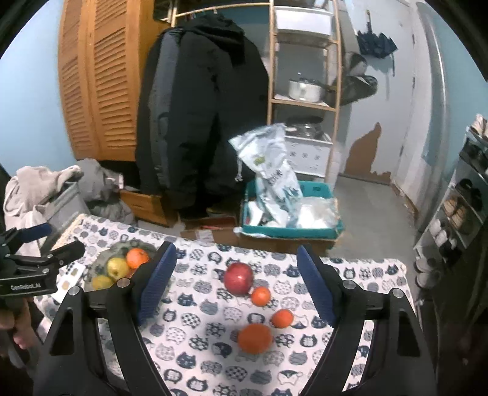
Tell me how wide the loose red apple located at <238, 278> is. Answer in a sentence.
My estimate is 2.5 inches.
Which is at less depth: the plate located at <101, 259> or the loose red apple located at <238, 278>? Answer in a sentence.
That's the loose red apple.
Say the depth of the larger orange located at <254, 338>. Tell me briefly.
About 10.5 inches.
